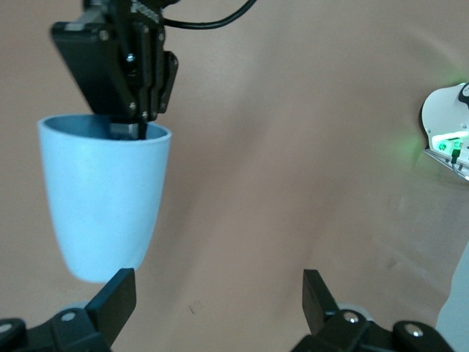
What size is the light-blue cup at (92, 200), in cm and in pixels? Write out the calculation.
Physical span ≈ 15.3 cm
Endpoints: (81, 279), (106, 116)
Span in pixels = √((106 − 81)² + (279 − 116)²) = 165 px
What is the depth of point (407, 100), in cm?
67.3
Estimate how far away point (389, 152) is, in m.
0.659
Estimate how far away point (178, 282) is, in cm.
57.4
